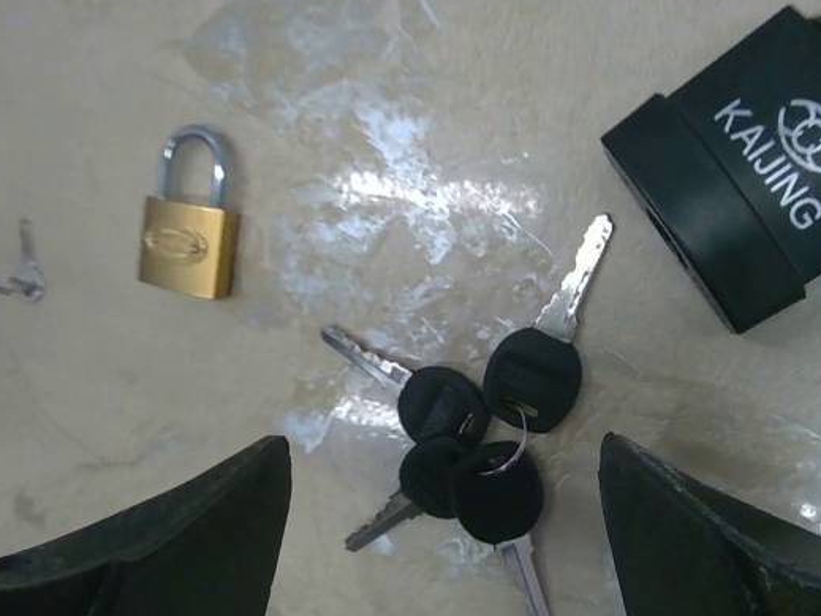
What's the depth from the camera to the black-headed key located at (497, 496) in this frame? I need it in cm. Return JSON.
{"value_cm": 17.7}
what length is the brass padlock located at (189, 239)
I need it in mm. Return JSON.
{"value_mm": 58}
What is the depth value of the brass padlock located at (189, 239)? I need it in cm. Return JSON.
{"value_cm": 21.4}
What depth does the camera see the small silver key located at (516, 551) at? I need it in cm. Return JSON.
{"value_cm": 18.8}
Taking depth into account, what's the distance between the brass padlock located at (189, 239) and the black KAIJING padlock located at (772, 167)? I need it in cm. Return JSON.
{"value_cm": 17.9}
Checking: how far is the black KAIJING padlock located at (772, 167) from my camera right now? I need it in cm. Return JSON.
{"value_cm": 13.0}
